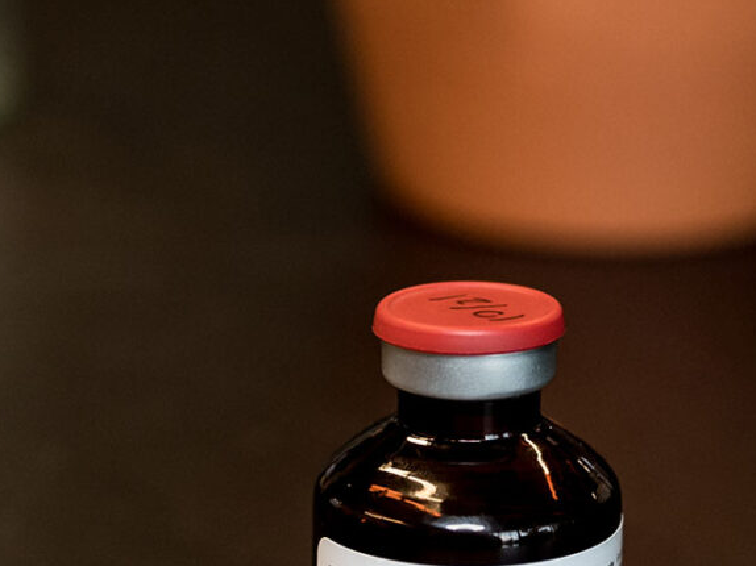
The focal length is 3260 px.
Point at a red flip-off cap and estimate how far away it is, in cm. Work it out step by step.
Location: (468, 317)
Edge pixels: (374, 317), (563, 317)
Size in the image = 563 − 374 = 189 px
Physical size ≈ 2.2 cm
Distance from the camera = focal length × physical size ÷ size in the image = 3260 × 2.2 ÷ 189 = 37.9 cm
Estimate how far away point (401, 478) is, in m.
0.384
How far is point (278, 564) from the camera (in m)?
0.517
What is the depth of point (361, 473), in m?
0.388
